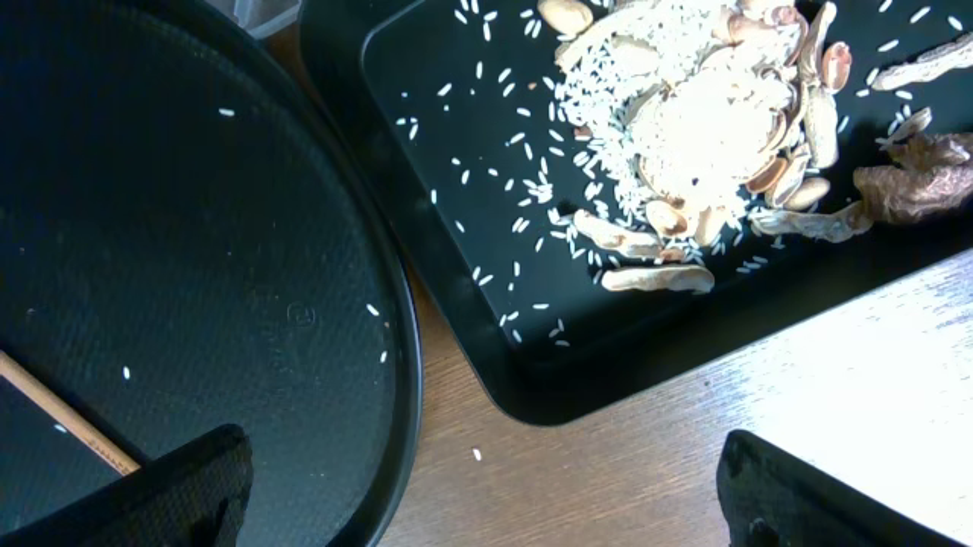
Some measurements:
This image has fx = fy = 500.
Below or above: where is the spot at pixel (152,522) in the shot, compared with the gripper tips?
Below.
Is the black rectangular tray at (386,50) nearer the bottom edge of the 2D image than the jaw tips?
No.
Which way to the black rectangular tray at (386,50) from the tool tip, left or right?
Left.
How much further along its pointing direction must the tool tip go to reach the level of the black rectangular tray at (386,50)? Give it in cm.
15 cm.
